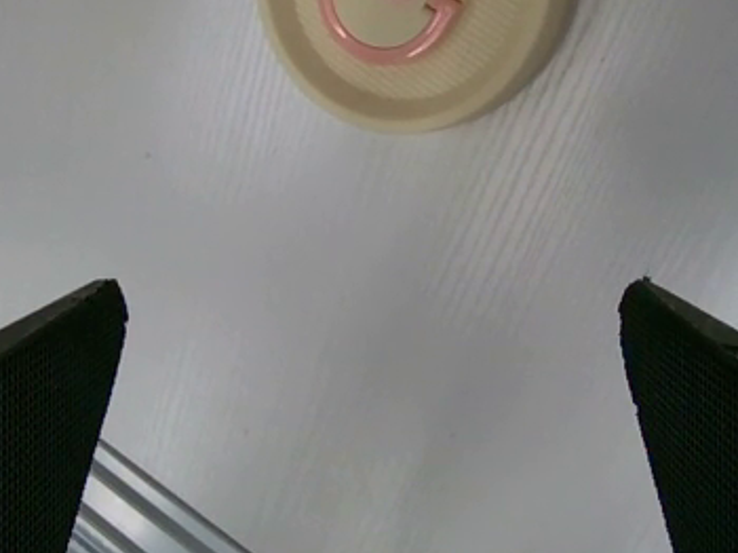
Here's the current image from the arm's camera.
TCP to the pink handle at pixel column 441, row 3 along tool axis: 14.7 centimeters
